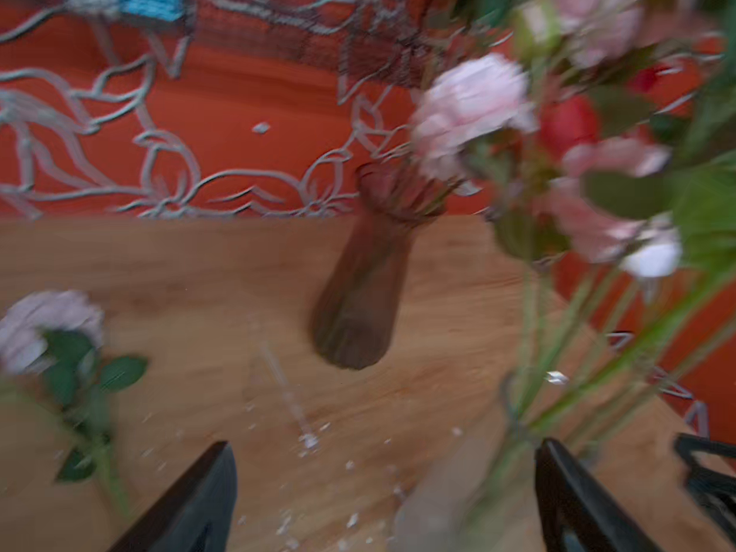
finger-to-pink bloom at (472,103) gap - 7.1 inches
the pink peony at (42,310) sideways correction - 11.9 inches to the left
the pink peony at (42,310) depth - 13.9 inches
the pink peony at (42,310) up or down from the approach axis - down
